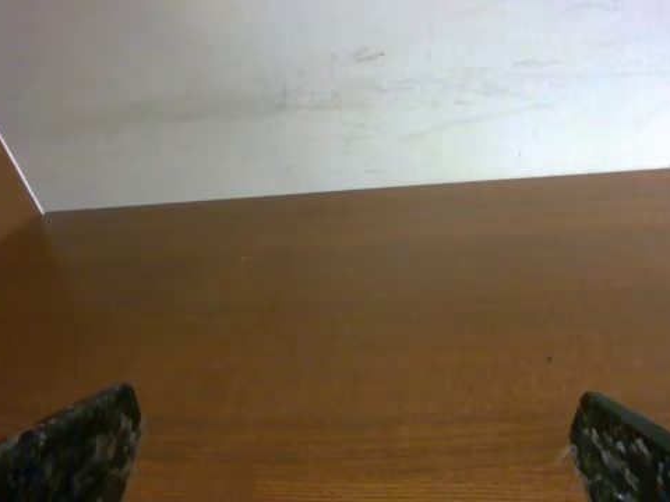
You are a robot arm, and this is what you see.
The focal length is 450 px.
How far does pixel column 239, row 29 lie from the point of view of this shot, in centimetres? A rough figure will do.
Approximately 55 centimetres.

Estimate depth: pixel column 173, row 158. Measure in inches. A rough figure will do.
The camera is 26 inches from pixel column 173, row 158.

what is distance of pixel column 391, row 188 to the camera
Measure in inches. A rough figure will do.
24 inches or so.

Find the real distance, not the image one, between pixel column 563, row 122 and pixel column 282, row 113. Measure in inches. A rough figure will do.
approx 14 inches

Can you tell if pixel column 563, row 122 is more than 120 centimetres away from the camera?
No

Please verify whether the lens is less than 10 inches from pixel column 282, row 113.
No

